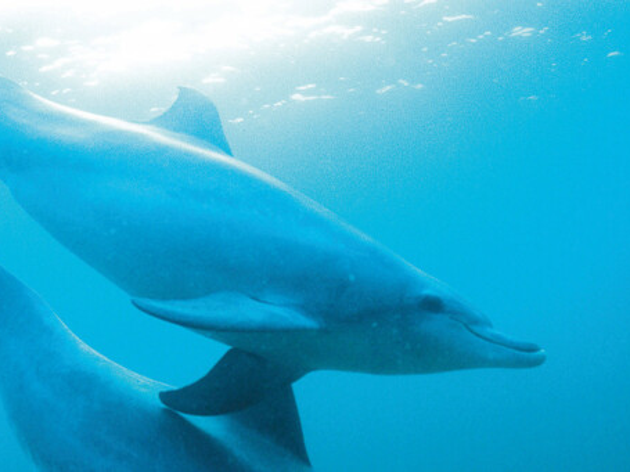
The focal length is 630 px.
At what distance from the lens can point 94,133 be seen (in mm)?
3355

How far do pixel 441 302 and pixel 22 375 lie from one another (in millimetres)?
1931

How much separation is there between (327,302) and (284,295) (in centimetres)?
18

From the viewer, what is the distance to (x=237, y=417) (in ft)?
9.46

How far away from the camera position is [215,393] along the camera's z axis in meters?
2.56

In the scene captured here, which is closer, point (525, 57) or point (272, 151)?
point (525, 57)

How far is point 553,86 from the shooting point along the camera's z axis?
1027 inches

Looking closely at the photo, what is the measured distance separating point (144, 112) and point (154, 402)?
17.8 m

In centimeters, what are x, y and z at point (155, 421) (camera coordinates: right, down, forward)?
(-67, 79, 275)

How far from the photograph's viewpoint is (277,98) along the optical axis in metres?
21.4

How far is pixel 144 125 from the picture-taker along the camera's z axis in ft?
12.0

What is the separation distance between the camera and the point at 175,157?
3079 mm

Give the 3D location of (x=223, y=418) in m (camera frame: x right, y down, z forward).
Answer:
(-0.40, 0.82, 2.88)

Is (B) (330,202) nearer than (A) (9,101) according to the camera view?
No

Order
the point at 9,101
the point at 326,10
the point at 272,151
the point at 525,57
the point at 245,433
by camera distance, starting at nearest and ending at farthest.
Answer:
the point at 245,433 → the point at 9,101 → the point at 326,10 → the point at 525,57 → the point at 272,151

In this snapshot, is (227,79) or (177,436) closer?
(177,436)

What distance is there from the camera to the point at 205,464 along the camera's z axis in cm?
263

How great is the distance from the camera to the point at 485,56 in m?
21.5

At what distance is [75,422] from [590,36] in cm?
2258

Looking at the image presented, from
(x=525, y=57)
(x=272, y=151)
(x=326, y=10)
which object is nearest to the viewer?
(x=326, y=10)

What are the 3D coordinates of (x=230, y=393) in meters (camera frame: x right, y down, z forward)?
(-0.34, 0.64, 2.59)

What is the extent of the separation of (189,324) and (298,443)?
0.97 m

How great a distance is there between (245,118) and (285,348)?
20.5 meters
